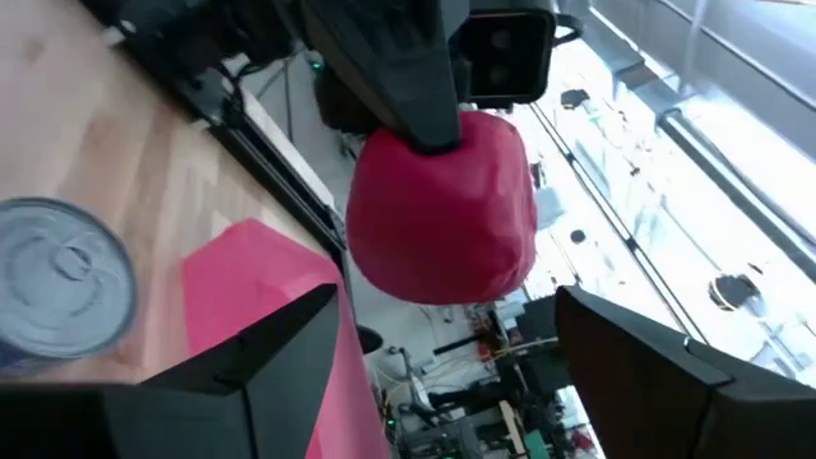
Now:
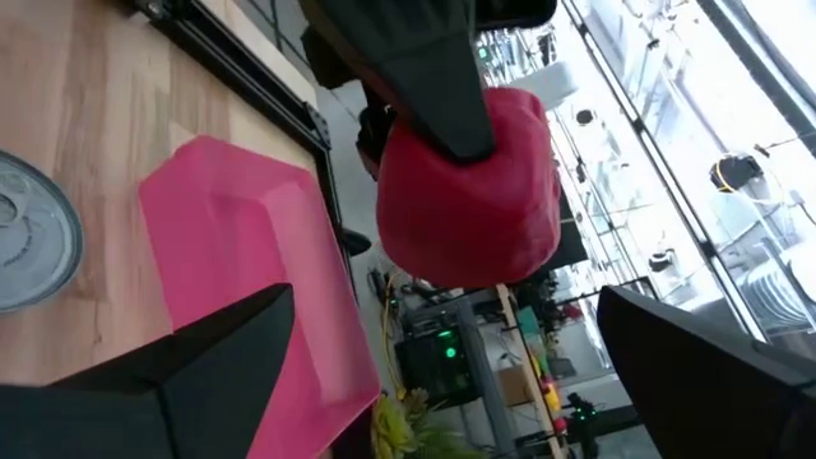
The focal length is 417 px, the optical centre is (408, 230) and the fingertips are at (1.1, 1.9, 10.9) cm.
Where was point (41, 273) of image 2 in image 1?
[99, 326]
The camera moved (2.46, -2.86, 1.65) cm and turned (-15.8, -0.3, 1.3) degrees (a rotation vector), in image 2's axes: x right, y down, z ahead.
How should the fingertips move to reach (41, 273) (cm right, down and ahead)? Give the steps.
Match in image 1: (99, 326)
Lens distortion: small
Without the rotation = (99, 326) rotated by (15.8, 0.3, -1.3) degrees = (111, 216)
Shift in x = 111 - 41 = 70 px
Pixels from centre = 111 - 408 = -297 px
Depth = (focal length * move right - pixels from centre * move ahead) / shift = (417 * 2.46 - (-297) * 1.65) / 70 = (1025.82 - (-490.05)) / 70 = 1515.87 / 70 = 21.7 cm
Right of the camera ~ -19.3 cm
Down from the camera ~ 2.2 cm
From the fingertips = (right, down, depth) - fingertips = (-19.3, 2.2, 21.7) - (1.1, 1.9, 10.9) = (-20.4, 0.3, 10.8) cm
Between the fingers? no
